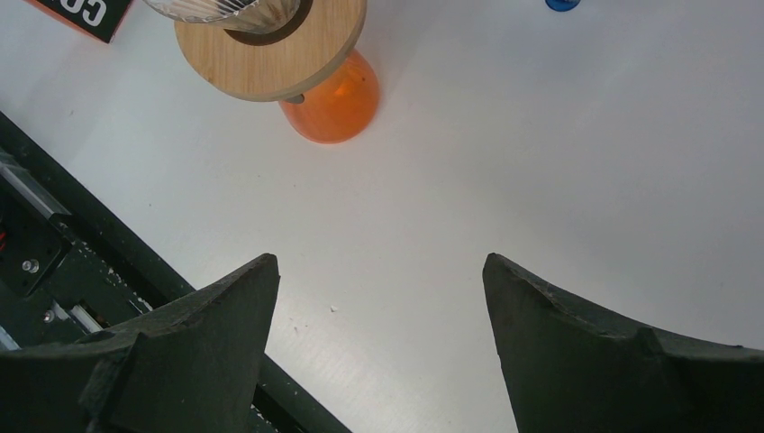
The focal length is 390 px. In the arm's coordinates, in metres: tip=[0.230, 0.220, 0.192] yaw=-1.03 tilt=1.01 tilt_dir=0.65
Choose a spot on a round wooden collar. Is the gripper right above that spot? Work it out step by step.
Round wooden collar: at (266, 72)
Where the gripper would land: (420, 259)
Gap right in the image ≈ -0.075 m
Gap up in the image ≈ 0.106 m
Image right, in the arm's axes = (cos(yaw), sin(yaw)) = (cos(-1.03), sin(-1.03)) = (0.515, -0.857)
Image up, in the arm's axes = (-sin(yaw), cos(yaw)) = (0.857, 0.515)
Move = gap right × image right + gap up × image up = -0.075 × (0.515, -0.857) + 0.106 × (0.857, 0.515) = (0.052, 0.119) m
New position = tip + move = (0.230, 0.220) + (0.052, 0.119) = (0.282, 0.339) m
Distance to move = √(0.052² + 0.119²) = 0.130 m
Lined up (within 0.02 m)? 0.130 ≥ 0.02, so no
